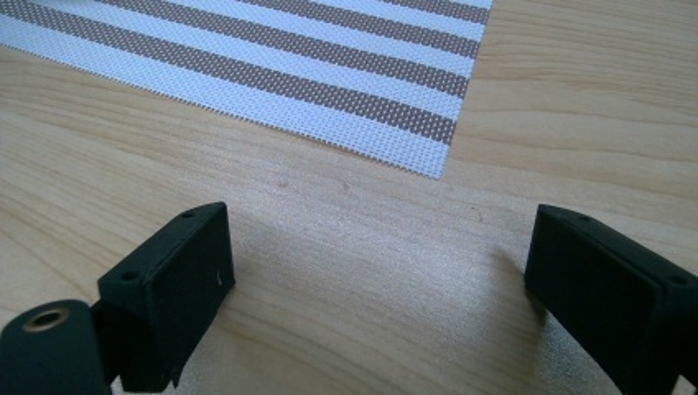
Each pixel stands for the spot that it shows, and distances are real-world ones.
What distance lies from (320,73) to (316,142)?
33mm

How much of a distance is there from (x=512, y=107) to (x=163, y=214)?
126 millimetres

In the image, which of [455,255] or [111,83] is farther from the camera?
[111,83]

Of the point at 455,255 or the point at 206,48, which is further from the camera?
the point at 206,48

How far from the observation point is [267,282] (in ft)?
0.33

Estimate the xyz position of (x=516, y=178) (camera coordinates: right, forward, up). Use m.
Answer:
(0.055, 0.118, 0.006)

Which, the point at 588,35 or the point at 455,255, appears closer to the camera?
the point at 455,255

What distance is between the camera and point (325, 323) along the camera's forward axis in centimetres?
9.6

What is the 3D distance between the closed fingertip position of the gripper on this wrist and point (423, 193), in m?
0.02

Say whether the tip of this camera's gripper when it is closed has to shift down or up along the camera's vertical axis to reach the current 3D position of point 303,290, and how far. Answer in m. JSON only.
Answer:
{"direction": "down", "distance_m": 0.020}

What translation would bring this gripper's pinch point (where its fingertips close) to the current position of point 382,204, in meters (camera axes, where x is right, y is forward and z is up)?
(0.002, 0.000, 0.004)

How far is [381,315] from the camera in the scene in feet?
0.32

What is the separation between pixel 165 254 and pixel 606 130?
14.5 cm

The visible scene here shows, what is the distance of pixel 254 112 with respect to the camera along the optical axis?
130 mm

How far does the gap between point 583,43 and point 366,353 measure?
15.2 cm

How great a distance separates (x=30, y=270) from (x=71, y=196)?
0.080 feet

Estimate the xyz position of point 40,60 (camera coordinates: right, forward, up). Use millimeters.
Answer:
(-123, 142, 55)

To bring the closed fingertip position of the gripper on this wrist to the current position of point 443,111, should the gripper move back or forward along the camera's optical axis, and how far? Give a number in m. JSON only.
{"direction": "forward", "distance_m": 0.018}

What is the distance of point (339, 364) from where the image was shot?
0.300 ft

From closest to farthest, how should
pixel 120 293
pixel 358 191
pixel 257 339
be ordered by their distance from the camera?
pixel 120 293, pixel 257 339, pixel 358 191

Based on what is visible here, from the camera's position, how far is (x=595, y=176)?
0.12 metres

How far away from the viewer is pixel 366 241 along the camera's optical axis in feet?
0.35

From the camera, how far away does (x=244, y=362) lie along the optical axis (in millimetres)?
92

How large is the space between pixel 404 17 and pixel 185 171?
0.367ft

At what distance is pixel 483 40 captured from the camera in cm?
15.0

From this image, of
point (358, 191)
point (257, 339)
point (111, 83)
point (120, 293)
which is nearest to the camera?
point (120, 293)

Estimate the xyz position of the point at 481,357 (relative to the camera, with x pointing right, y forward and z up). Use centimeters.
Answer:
(3.5, 9.2, -4.2)
